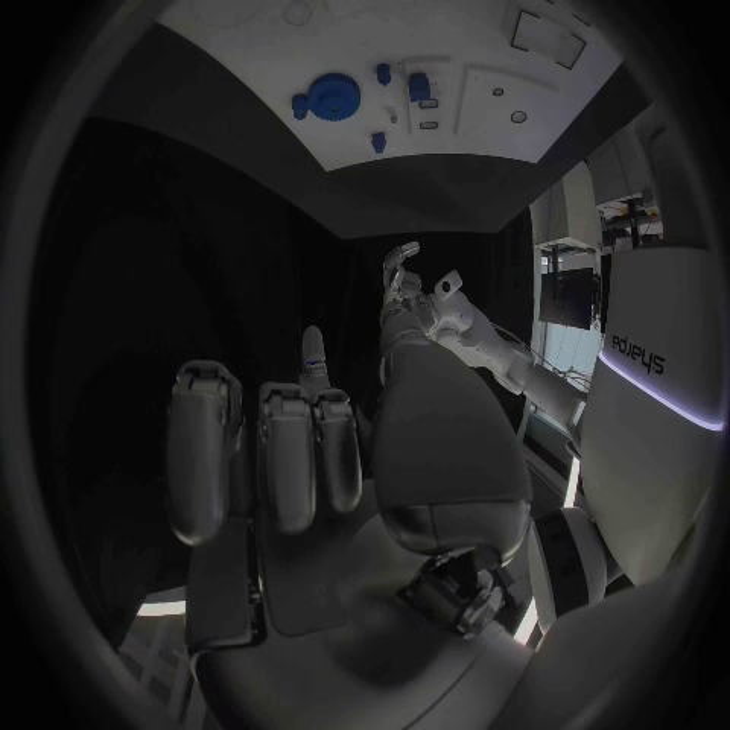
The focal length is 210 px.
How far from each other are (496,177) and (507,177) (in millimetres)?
23

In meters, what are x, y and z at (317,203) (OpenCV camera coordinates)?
(-0.111, -0.331, 0.454)

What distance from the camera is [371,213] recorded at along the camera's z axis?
0.548 metres

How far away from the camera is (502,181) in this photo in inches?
11.71

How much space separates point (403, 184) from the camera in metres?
0.384

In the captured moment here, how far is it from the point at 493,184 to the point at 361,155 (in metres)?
0.287

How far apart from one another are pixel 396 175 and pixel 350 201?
0.509ft

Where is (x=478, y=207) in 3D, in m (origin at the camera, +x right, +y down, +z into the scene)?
(0.321, -0.343, 0.441)

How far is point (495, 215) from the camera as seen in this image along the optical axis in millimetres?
460

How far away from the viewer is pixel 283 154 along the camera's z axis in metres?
0.258

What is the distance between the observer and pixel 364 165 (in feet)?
1.025

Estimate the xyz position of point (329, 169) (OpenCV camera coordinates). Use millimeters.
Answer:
(-59, -295, 317)

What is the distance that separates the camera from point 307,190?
391 mm

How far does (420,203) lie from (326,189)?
0.817ft

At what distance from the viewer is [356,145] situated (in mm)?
255

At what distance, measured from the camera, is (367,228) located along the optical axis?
67.2cm
